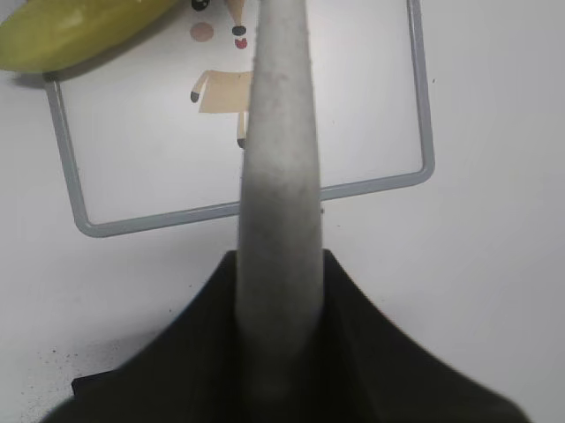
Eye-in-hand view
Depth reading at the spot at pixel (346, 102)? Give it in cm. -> 26.5cm
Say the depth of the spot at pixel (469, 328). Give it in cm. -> 29.5cm
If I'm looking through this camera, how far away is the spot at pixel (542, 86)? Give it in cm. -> 27.4cm
